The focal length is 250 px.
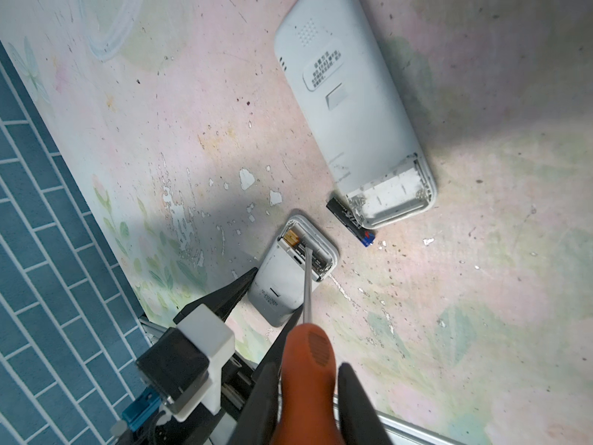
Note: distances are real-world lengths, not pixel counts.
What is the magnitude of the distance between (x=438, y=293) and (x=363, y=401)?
12.9cm

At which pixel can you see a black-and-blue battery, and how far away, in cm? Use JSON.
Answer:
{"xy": [351, 221], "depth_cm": 18.4}

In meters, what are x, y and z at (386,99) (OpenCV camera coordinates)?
(0.049, -0.062, 0.136)

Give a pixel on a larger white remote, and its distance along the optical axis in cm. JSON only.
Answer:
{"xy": [351, 107], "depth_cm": 14.7}

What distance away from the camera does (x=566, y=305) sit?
0.132 meters

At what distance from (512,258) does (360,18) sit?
0.490 ft

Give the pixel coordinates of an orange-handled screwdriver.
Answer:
(306, 343)

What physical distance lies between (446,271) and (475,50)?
0.117m

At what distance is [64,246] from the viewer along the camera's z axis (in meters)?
0.548

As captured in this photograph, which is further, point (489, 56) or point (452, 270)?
point (452, 270)

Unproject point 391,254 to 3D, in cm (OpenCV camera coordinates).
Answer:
(7.1, 2.2, 18.2)

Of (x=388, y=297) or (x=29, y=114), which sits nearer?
(x=388, y=297)

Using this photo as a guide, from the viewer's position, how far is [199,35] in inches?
8.33

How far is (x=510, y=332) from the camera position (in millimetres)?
154

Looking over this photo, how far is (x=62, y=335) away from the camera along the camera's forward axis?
0.532 meters

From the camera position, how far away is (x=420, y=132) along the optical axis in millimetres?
145

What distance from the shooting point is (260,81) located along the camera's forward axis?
0.195 meters

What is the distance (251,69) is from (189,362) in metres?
0.190

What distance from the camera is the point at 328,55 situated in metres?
0.145

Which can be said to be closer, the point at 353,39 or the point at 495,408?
the point at 353,39
